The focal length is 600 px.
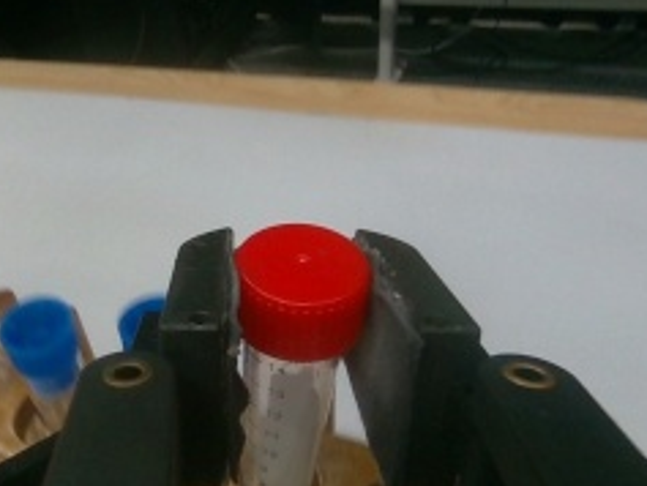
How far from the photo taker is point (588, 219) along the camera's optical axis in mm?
340

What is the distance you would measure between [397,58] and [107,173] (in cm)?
167.0

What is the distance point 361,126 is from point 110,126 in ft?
0.627

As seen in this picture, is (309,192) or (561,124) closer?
(309,192)

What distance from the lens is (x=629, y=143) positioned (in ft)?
1.299

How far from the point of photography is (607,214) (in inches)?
13.54

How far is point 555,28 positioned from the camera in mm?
2092

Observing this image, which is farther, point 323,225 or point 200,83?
point 200,83

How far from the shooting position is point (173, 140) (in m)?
0.422

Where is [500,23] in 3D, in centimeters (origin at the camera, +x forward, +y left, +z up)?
(213.7, -59.4, 75.0)

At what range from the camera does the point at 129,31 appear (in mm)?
1572

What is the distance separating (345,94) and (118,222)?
24.2 centimetres

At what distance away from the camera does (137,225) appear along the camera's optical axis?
1.142ft

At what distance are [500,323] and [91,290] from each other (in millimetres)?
205

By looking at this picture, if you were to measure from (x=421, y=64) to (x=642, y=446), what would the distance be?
1.827m

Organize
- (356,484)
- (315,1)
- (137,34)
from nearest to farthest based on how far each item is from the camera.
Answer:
1. (356,484)
2. (137,34)
3. (315,1)

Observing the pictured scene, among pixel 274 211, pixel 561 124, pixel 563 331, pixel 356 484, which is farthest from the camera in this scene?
pixel 561 124

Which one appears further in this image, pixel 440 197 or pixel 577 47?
pixel 577 47

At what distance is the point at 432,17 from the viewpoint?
2156 millimetres

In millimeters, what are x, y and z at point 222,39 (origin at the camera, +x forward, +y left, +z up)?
(1993, 345, 691)

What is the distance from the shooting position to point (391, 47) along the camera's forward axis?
174.3 centimetres

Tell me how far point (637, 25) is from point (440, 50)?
58.7cm

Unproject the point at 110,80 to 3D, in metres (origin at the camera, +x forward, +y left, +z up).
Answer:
(0.551, 0.205, 0.158)
